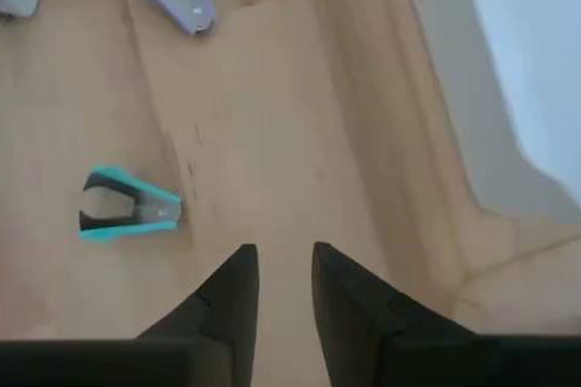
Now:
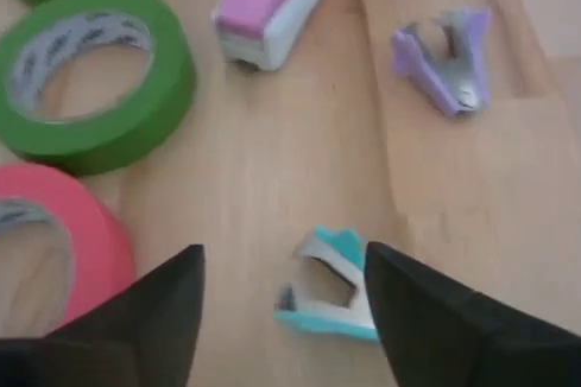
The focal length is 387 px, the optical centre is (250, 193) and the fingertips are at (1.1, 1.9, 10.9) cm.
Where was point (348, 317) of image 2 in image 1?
[130, 223]
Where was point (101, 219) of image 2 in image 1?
out of view
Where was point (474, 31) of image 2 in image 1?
out of view
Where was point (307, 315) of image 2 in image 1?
[98, 230]
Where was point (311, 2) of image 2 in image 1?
out of view
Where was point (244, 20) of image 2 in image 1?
out of view
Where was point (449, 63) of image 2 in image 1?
out of view
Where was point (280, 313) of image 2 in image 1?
[82, 232]
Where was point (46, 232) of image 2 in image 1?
out of view
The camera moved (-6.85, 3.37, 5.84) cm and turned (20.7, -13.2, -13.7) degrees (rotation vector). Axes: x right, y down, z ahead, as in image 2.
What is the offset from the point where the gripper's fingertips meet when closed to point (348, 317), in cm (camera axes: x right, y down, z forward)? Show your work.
Match in image 1: (130, 223)
Lens distortion: small
Without the rotation = (130, 223) rotated by (-20.7, 13.2, 13.7) degrees = (196, 347)
Shift in x = 196 - 348 = -152 px
Pixels from centre = 196 - 250 = -54 px
Depth = (focal length * move right - pixels from centre * move ahead) / shift = (387 * (-6.85) - (-54) * 5.84) / (-152) = (-2650.95 - (-315.36)) / (-152) = -2335.59 / (-152) = 15.4 cm
Right of the camera = (x - centre x) * depth / focal length = (348 - 250) * 15.4 / 387 = 3.9 cm
Down from the camera = (y - centre y) * depth / focal length = (317 - 193) * 15.4 / 387 = 4.9 cm
From the fingertips = (right, down, depth) - fingertips = (3.9, 4.9, 15.4) - (1.1, 1.9, 10.9) = (2.8, 3.0, 4.5) cm
Between the fingers? no
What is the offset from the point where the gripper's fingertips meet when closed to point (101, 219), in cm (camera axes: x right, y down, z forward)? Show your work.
Match in image 1: out of view, so can't triangulate
Depth by eye ≈ 17.1 cm
Right of the camera = (x - centre x) * depth / focal length = (101 - 250) * 17.1 / 387 = -6.6 cm
Down from the camera = (y - centre y) * depth / focal length = (219 - 193) * 17.1 / 387 = 1.1 cm
From the fingertips = (right, down, depth) - fingertips = (-6.6, 1.1, 17.1) - (1.1, 1.9, 10.9) = (-7.7, -0.8, 6.2) cm
Between the fingers? no
